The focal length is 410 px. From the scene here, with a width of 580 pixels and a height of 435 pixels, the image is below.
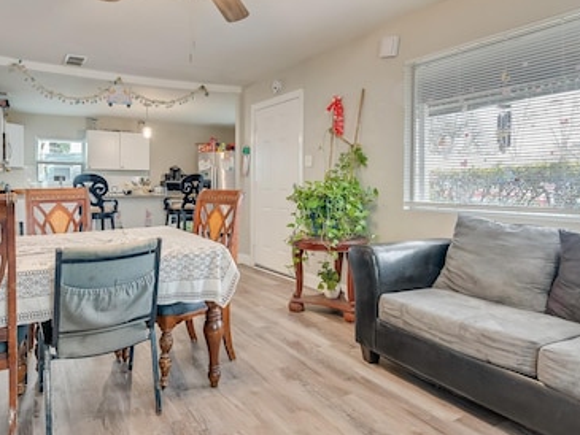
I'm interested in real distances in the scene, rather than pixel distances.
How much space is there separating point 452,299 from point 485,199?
91 cm

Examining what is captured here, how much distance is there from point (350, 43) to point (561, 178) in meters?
2.08

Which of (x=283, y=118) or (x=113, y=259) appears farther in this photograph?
(x=283, y=118)

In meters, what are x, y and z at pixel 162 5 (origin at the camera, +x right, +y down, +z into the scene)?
(-0.96, -1.59, 2.80)

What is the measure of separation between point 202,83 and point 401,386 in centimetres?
417

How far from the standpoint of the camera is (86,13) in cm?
282

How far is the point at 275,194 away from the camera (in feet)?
16.2

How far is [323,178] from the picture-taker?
4.23 metres

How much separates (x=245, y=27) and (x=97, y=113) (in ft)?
16.8

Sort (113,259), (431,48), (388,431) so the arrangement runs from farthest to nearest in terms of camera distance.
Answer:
1. (431,48)
2. (388,431)
3. (113,259)

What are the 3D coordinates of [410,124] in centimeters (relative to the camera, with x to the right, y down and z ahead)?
(94, -77, 337)

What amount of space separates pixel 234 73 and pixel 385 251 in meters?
3.17

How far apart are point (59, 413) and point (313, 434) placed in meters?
1.20

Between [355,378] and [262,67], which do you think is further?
[262,67]

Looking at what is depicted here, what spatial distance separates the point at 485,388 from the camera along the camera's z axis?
2074 millimetres

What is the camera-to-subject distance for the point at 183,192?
21.8 ft

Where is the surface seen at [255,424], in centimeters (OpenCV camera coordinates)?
(-18, 93, 196)

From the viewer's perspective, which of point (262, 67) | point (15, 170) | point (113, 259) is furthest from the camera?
point (15, 170)

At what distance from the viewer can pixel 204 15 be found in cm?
301

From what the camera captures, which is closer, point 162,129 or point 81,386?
point 81,386

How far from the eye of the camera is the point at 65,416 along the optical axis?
1.90 meters

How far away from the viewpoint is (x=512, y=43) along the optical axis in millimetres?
2772

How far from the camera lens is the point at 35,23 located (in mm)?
2929
